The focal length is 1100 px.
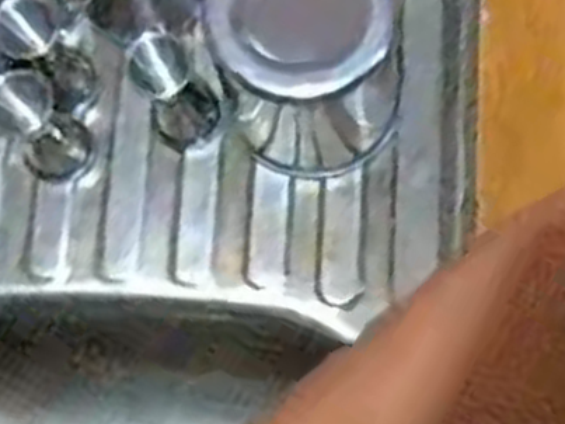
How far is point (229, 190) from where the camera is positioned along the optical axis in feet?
2.078

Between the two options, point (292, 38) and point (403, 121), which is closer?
point (292, 38)

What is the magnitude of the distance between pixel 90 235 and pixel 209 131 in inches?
3.54

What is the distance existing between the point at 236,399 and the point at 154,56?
0.224 metres

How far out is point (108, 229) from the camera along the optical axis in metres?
0.642

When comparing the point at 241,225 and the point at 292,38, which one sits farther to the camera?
the point at 241,225

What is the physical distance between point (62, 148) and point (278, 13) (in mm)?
166

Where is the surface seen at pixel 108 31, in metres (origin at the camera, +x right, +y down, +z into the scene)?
(-0.100, -0.104, 0.671)

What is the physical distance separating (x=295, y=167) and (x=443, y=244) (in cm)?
9.6

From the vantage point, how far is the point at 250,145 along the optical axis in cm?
63.6

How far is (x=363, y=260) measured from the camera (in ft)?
2.008

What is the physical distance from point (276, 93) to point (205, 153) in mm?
102

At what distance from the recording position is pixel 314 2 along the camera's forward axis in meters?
0.559

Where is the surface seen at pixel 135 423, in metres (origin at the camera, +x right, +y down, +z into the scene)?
(-0.095, 0.137, 0.716)

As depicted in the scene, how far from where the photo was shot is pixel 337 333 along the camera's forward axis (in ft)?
2.000

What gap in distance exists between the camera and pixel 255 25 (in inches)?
21.95

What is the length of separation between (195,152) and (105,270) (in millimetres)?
84

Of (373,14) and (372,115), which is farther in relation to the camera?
(372,115)

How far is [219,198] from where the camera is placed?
0.634 m

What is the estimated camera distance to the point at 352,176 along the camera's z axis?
0.631 meters

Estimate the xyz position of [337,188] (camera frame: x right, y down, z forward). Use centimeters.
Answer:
(3.1, -1.3, 62.9)
